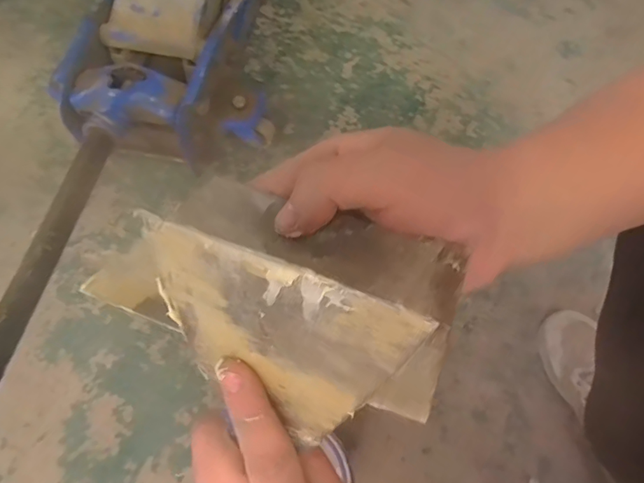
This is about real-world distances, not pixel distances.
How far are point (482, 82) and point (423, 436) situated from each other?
627 mm

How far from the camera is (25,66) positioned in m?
0.835

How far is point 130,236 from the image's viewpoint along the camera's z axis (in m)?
0.744

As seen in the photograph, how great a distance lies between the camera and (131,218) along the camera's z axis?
0.755 metres

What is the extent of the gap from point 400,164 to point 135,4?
638mm

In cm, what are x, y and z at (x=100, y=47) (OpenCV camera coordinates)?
(-32.2, -28.3, 68.5)

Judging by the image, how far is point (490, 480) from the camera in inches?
26.01

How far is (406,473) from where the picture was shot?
2.164 feet

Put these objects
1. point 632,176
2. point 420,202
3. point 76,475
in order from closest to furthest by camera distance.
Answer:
point 420,202, point 632,176, point 76,475

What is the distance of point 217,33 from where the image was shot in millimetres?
666

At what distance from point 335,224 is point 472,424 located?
1.906 ft

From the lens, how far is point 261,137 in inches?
28.75

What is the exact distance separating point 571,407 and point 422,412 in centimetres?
63.4

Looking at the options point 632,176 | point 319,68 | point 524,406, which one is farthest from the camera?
point 319,68

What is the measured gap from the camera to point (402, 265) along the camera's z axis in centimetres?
19.5

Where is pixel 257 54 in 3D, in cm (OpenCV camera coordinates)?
(-11.5, -33.5, 84.2)

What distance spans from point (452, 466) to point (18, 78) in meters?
0.942

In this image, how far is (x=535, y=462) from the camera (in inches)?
26.28

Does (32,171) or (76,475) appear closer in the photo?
(76,475)

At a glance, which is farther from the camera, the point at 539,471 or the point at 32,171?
the point at 32,171

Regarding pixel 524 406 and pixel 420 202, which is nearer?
pixel 420 202

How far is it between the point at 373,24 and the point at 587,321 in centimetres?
63.8

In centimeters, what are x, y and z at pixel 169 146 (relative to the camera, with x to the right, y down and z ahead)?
(-22.4, -14.0, 69.2)
